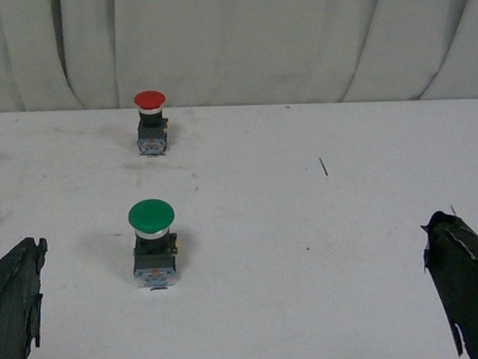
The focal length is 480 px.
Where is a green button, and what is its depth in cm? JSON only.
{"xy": [150, 216], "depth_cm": 39.7}
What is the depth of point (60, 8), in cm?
62.6
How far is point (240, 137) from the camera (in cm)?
64.2
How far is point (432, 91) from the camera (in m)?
0.706
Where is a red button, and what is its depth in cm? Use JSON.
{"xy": [148, 100], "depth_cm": 57.9}
